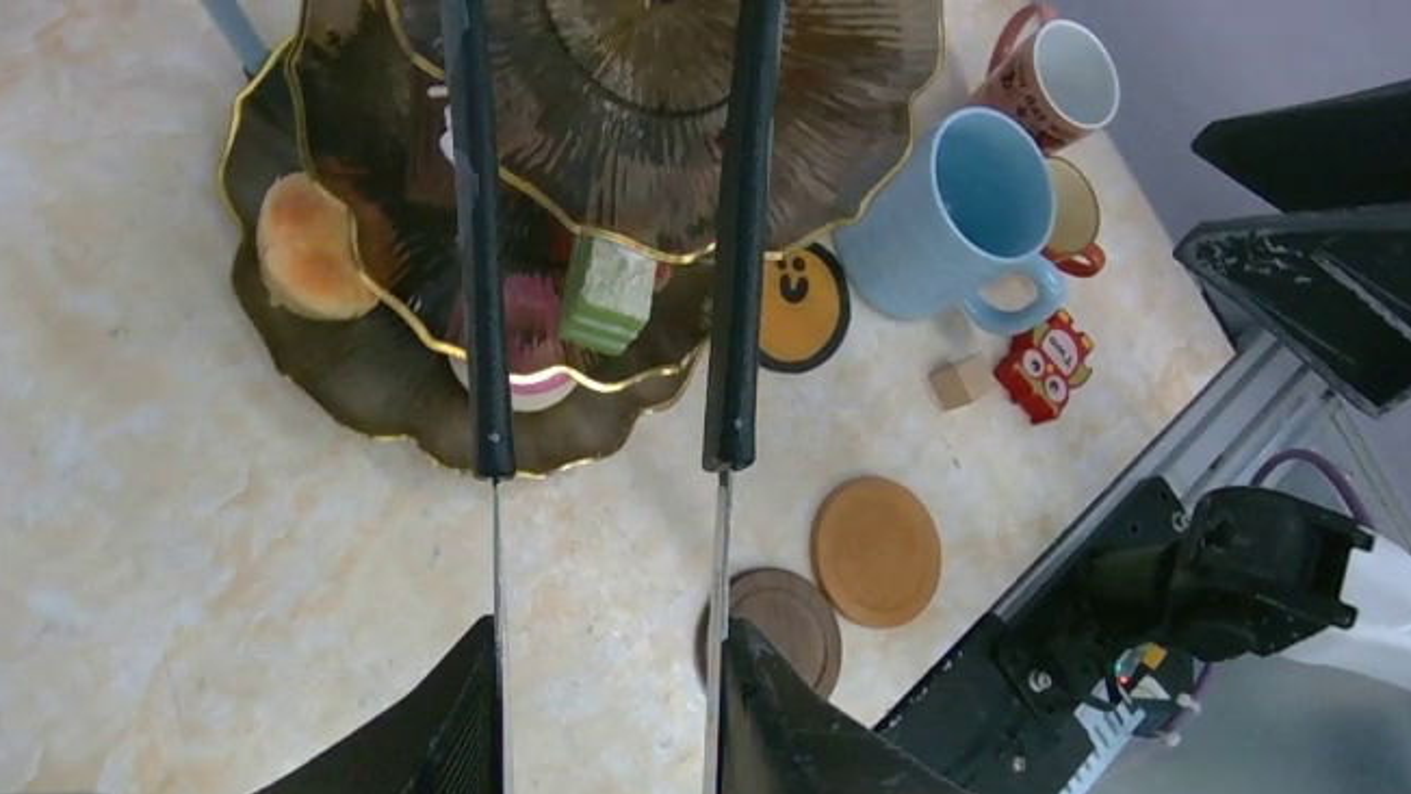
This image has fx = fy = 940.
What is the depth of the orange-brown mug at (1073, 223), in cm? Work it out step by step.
Physical size ≈ 6.9 cm
Endpoints: (1073, 165), (1073, 276)
Size in the image = 276 - 165 = 111 px
Distance from the camera = focal length × physical size / size in the image = 940 × 6.9 / 111 = 58.4 cm
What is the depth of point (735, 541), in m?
0.528
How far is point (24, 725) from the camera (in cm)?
39.2
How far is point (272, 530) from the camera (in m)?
0.438
